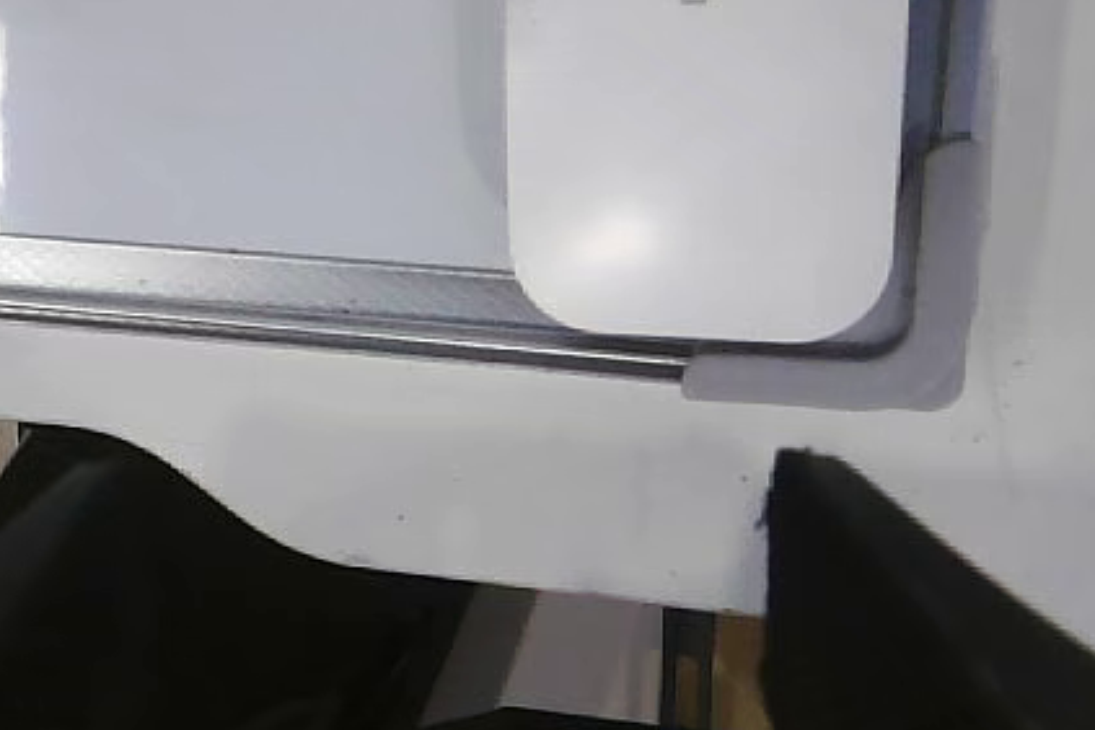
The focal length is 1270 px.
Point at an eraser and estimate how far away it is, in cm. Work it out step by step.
Location: (710, 11)
Opposite edges: (505, 16), (907, 20)
Size in the image = √((907 - 505)² + (20 - 16)²) = 402 px
Actual size ≈ 6.0 cm
Depth = focal length × actual size / size in the image = 1270 × 6.0 / 402 = 19.0 cm
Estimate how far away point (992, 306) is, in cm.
23.4
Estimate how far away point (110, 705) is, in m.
0.11
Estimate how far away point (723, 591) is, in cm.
25.6
